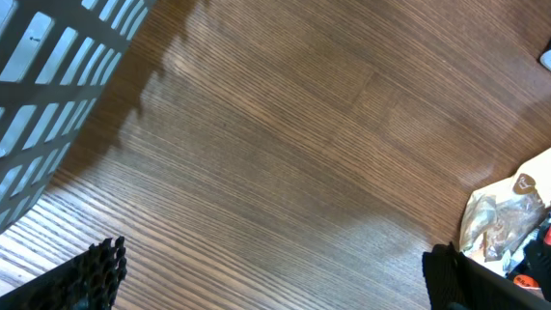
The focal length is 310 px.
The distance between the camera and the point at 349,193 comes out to 0.32m.
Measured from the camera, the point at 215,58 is 0.27m away.
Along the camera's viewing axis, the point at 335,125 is 0.30m out.
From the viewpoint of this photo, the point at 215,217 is 0.30m away.
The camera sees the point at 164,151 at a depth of 0.28m.
